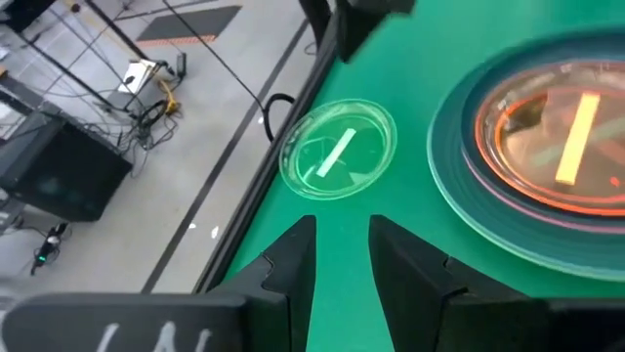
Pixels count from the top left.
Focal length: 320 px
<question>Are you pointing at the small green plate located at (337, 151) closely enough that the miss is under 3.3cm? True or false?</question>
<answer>False.</answer>
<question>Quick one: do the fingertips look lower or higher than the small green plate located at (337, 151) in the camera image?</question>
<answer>Lower.</answer>
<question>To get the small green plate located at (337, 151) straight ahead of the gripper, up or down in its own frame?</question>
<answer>Down.</answer>
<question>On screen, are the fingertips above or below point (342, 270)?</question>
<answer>Above.</answer>
